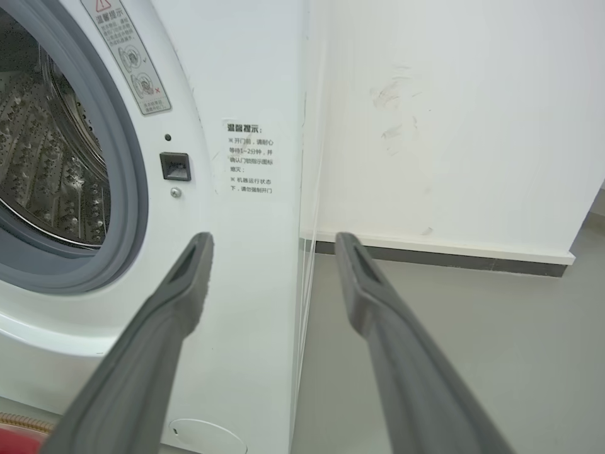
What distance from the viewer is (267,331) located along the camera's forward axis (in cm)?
28.8

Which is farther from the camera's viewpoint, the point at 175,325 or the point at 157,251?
the point at 157,251

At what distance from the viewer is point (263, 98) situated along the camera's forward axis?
0.18 m

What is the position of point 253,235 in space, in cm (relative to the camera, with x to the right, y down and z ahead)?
(-3.7, 0.6, 23.4)

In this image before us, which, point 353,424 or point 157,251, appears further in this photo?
point 353,424

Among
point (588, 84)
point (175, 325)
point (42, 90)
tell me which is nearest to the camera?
point (175, 325)

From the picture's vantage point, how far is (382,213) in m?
0.88

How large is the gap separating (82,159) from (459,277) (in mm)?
976

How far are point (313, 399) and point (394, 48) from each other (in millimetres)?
732

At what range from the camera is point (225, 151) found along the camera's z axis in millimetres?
201

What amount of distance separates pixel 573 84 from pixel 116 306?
935 millimetres

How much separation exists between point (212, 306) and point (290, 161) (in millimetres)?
159

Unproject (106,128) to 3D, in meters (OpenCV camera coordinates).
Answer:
(-0.146, -0.074, 0.217)

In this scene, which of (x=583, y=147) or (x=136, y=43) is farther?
(x=583, y=147)

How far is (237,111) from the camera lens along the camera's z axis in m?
0.19

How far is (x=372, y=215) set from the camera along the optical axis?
0.89m

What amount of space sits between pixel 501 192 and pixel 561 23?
0.36m

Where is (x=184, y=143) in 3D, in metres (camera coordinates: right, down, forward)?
(-0.088, -0.062, 0.223)

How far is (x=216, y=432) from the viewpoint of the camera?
1.346ft

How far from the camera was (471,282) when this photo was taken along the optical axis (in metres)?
0.88

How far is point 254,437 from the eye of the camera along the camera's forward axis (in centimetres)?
40.1

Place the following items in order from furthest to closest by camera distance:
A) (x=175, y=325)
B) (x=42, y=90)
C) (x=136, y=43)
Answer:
(x=42, y=90)
(x=136, y=43)
(x=175, y=325)

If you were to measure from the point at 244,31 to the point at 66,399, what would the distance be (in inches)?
22.25
